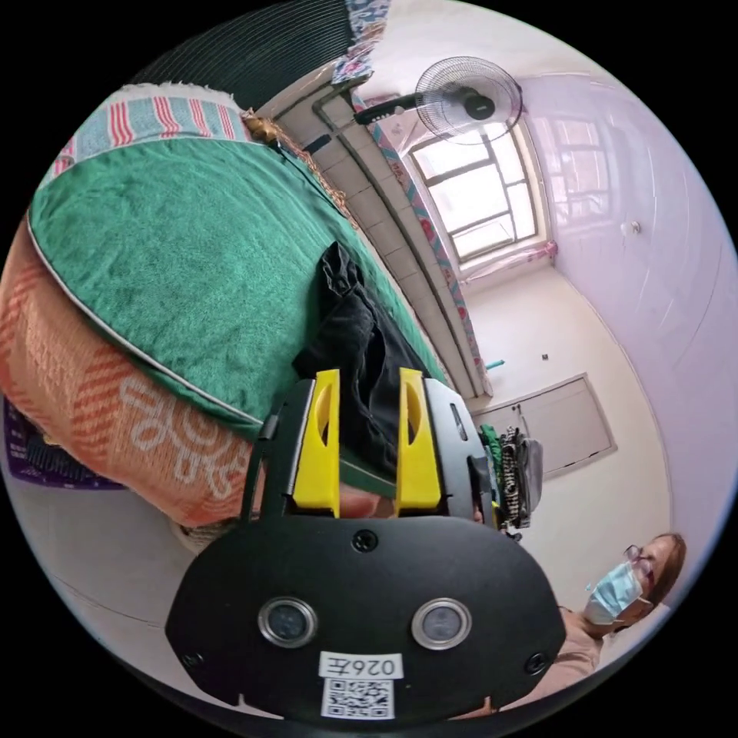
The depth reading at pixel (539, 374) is 3.6 meters.
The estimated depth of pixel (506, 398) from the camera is 3.8 meters.
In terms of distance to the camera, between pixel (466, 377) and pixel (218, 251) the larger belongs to pixel (466, 377).
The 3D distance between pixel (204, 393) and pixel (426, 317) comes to 2.6 meters.
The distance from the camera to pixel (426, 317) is 2.5 meters.
